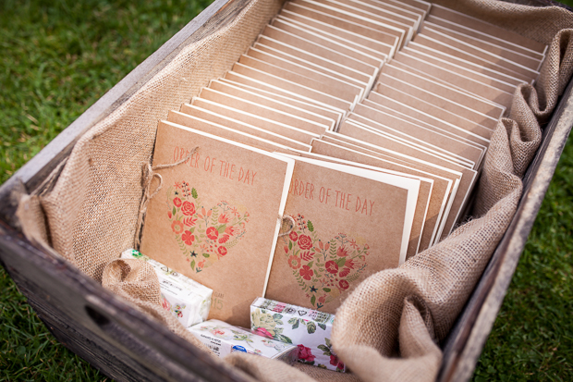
Question: Give me a length estimate for the twine bow located at (148, 190). Tell me briefly.
Answer: It's 11.8 cm long.

Question: Would you mind estimating how wide the kraft paper booklet located at (217, 215) is? Tell me briefly.
Answer: My estimate is 14.5 cm.

Question: Depth to the twine bow located at (148, 190), please. Tell me briefly.
Answer: 69.3 cm or so.

